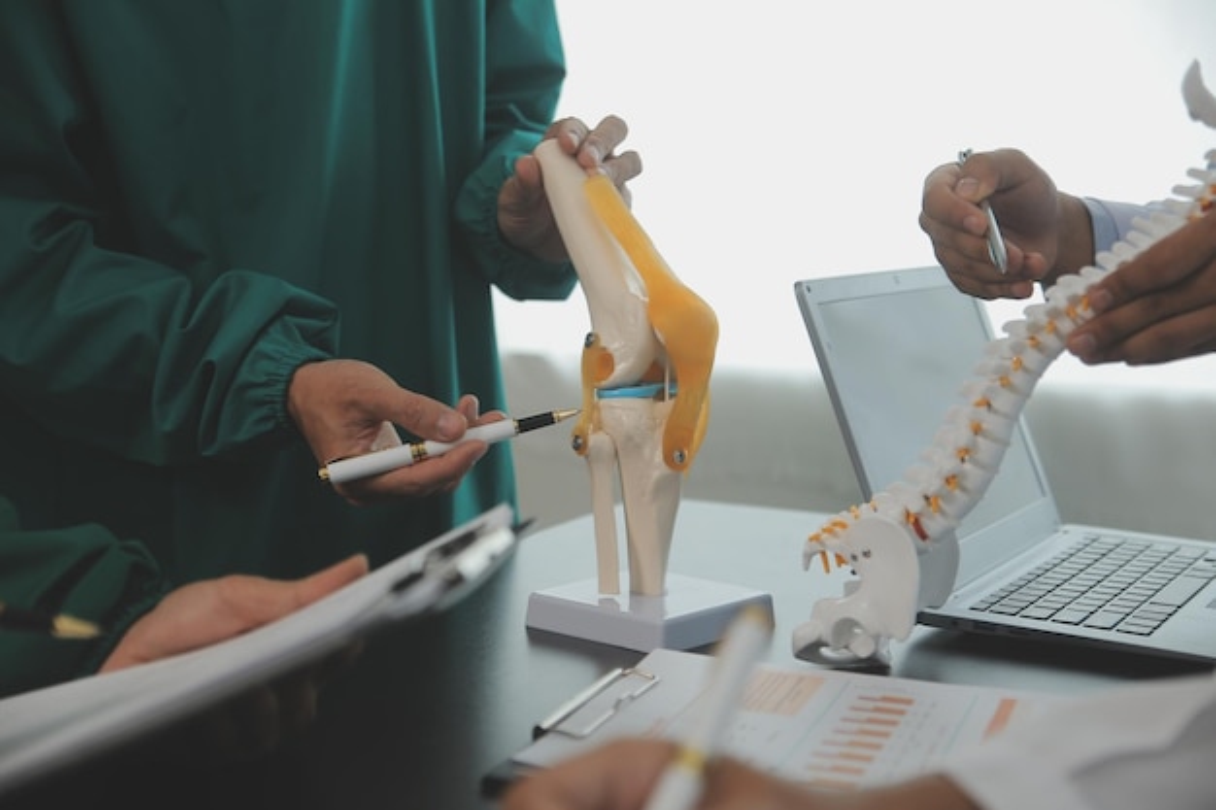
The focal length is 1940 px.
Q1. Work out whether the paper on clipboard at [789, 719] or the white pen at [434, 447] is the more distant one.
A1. The white pen

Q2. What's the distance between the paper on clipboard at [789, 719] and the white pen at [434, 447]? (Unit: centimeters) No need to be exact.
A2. 24 centimetres

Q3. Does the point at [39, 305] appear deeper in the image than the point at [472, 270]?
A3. No

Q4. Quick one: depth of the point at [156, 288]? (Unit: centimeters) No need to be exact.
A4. 105 centimetres

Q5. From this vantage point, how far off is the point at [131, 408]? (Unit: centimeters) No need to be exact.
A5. 107 centimetres

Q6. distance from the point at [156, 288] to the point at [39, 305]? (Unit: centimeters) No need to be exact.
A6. 6 centimetres

